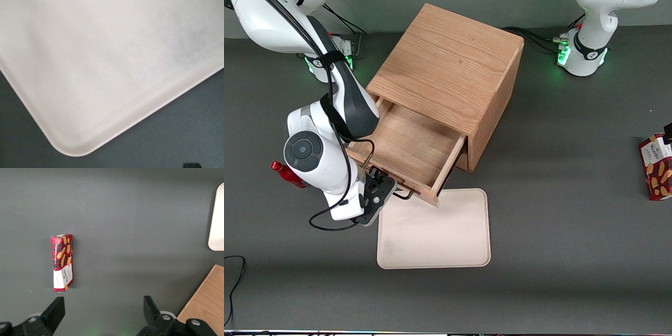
Q: what is distance of the surface at (x=147, y=124) to the camera
Tell me briefly.
A: Maybe 388 mm.
Q: What distance is the surface at (x=107, y=34) from the camera at? Answer in a sentence.
A: The depth is 370 mm.
Q: Can you tell how far the surface at (x=60, y=160) is from the camera? Answer in a sentence.
A: I'd say 397 mm.
Q: From the surface at (x=84, y=44), how far is the surface at (x=107, y=34)? Tell me briefly.
A: Approximately 30 mm.
Q: For this image, determine the depth of the surface at (x=212, y=70). Tell me briefly.
A: Looks like 374 mm.
Q: distance from camera to the surface at (x=84, y=44)? Answer in a sentence.
A: That's 373 mm.
Q: Work out how far the surface at (x=13, y=118) is from the camera's viewpoint. Answer in a sentence.
A: The surface at (x=13, y=118) sits about 389 mm away.
